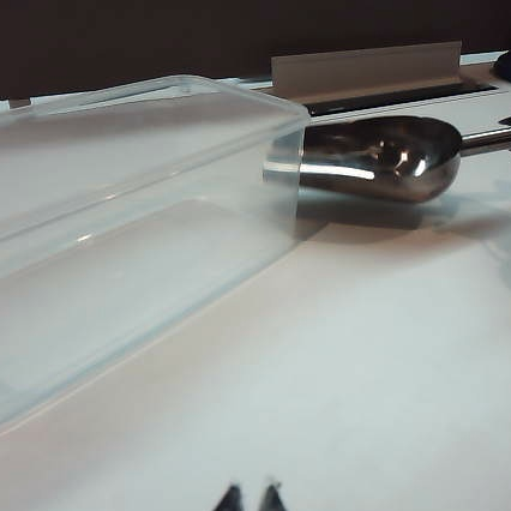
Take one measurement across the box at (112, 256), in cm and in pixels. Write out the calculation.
True size ~ 17.2 cm
Endpoints: (81, 95), (131, 348)
Apparent size = sqrt((131 - 81)**2 + (348 - 95)**2) = 258 px
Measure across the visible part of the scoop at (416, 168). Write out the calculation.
True size ~ 6.8 cm
Endpoints: (413, 202), (421, 117)
Apparent size = sqrt((421 - 413)**2 + (202 - 117)**2) = 85 px
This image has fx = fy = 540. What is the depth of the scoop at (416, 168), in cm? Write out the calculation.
Distance from the camera = focal length * true size / apparent size = 540 * 6.8 / 85 = 43.2 cm
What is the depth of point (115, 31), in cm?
64.1
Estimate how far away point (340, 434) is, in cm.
28.5
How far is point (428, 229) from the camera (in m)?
0.478
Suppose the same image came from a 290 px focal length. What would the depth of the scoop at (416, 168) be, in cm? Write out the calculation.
Distance from the camera = focal length * true size / apparent size = 290 * 6.8 / 85 = 23.2 cm
